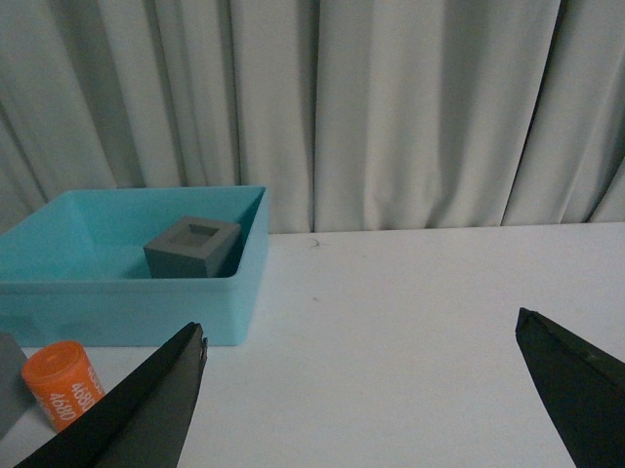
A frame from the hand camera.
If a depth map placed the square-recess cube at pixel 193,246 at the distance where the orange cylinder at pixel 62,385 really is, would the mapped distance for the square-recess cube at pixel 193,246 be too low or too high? too low
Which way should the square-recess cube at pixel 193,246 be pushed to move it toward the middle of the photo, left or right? right
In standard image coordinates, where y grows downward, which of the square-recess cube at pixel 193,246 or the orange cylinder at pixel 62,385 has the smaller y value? the square-recess cube
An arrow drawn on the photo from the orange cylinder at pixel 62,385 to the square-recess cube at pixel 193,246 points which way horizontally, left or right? right
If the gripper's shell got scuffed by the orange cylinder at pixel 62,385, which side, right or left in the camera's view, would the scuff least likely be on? right
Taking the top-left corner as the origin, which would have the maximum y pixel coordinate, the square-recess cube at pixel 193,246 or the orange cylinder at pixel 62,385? the orange cylinder
